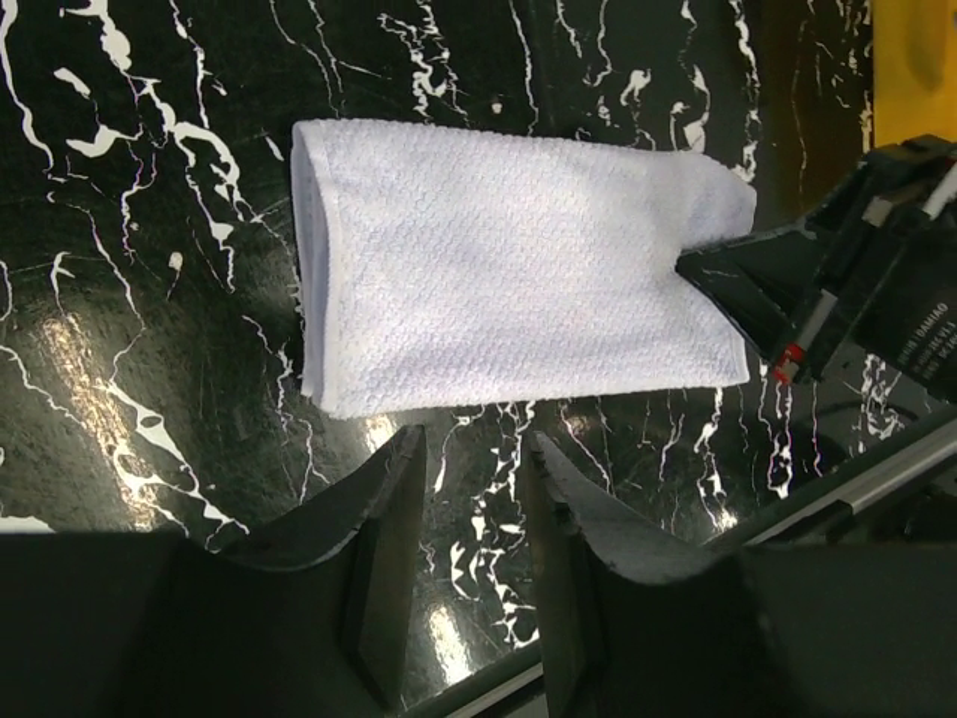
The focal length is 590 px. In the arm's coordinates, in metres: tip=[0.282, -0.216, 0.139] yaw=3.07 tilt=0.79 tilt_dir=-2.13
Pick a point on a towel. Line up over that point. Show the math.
Towel: pixel (483, 268)
Where the gripper would land: (367, 366)
Offset right in the picture ~ 0.055 m
Offset up in the picture ~ 0.040 m
Picture right, in the arm's axes = (cos(yaw), sin(yaw)) = (cos(3.07), sin(3.07)) = (-0.997, 0.072)
Picture up, in the arm's axes = (-sin(yaw), cos(yaw)) = (-0.072, -0.997)
Move = offset right * picture right + offset up * picture up = 0.055 * (-0.997, 0.072) + 0.040 * (-0.072, -0.997) = (-0.058, -0.036) m
New position = tip + move = (0.282, -0.216) + (-0.058, -0.036) = (0.224, -0.252) m
Length of the move = sqrt((-0.058)**2 + (-0.036)**2) = 0.068 m
Lined up already (within 0.02 m)? 0.068 >= 0.02, so no
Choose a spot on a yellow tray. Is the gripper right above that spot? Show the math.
Yellow tray: pixel (915, 30)
Where the gripper would land: (367, 366)
Offset right in the picture ~ 0.319 m
Offset up in the picture ~ 0.175 m
Picture right, in the arm's axes = (cos(yaw), sin(yaw)) = (cos(3.07), sin(3.07)) = (-0.997, 0.072)
Picture up, in the arm's axes = (-sin(yaw), cos(yaw)) = (-0.072, -0.997)
Move = offset right * picture right + offset up * picture up = 0.319 * (-0.997, 0.072) + 0.175 * (-0.072, -0.997) = (-0.331, -0.152) m
New position = tip + move = (0.282, -0.216) + (-0.331, -0.152) = (-0.049, -0.368) m
Length of the move = sqrt((-0.331)**2 + (-0.152)**2) = 0.364 m
Lined up (within 0.02 m)? 0.364 >= 0.02, so no
